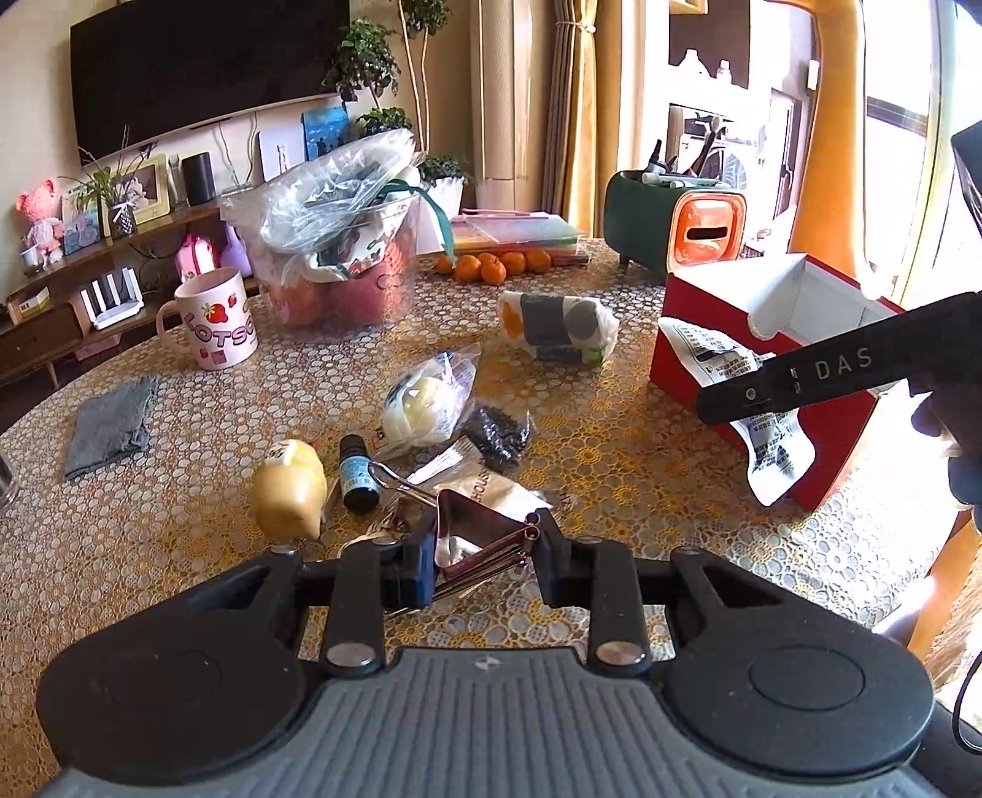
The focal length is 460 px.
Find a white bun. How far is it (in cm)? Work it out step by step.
Position in the image: (431, 398)
Edges: (413, 448), (439, 352)
Span in the image = √((439 - 413)² + (448 - 352)²) = 99 px
Real span ≈ 7.5 cm
Depth = focal length × real span / span in the image = 460 × 7.5 / 99 = 34.8 cm
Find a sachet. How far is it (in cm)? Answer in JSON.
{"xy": [713, 357], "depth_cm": 22.0}
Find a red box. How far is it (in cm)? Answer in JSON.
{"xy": [817, 429], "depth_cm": 26.0}
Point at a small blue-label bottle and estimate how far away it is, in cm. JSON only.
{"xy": [359, 479], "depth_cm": 29.1}
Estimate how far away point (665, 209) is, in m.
0.53
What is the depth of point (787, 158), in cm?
200.7
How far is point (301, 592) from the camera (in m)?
0.09
